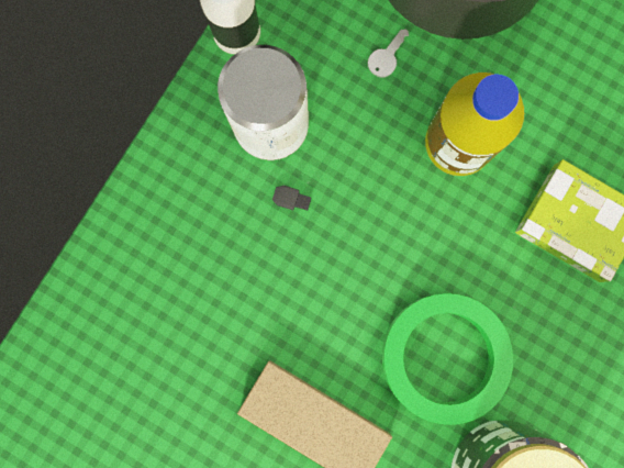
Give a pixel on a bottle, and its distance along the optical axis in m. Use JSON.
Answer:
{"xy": [229, 7], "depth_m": 0.643}

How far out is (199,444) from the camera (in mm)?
705

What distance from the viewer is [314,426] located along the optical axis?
68.4 centimetres

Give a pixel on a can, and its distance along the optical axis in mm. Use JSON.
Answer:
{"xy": [265, 100], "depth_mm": 610}

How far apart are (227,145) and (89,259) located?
156 millimetres

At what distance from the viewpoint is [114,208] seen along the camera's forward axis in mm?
726

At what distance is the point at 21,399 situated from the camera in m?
0.710

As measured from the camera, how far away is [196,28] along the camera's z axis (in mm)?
1682

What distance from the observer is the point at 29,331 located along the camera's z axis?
0.716 m

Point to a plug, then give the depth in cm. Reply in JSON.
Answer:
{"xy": [290, 198], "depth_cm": 71.7}

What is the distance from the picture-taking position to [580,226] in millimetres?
693

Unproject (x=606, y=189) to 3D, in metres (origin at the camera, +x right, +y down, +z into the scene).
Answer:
(0.250, -0.038, 0.696)

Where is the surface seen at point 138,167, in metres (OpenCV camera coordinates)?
(-0.152, -0.059, 0.729)

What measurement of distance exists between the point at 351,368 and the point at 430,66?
0.907 ft

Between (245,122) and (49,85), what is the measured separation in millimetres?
1187

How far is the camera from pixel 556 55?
736 millimetres
